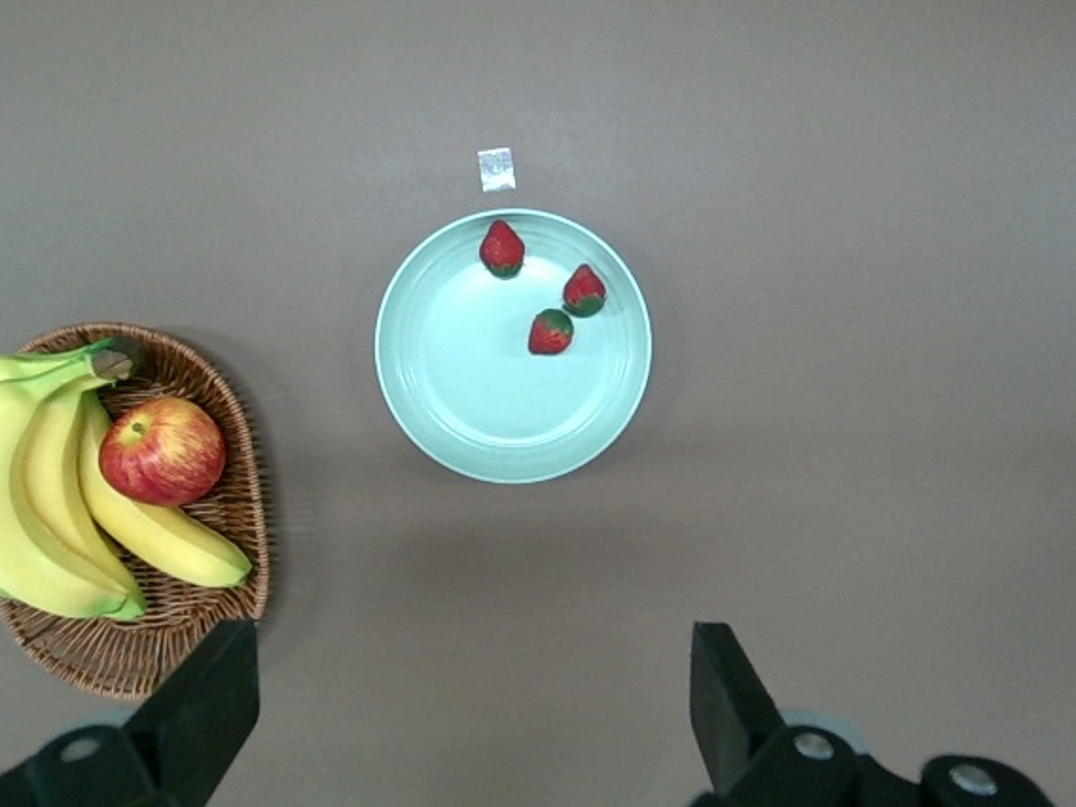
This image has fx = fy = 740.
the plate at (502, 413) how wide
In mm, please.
approximately 197 mm
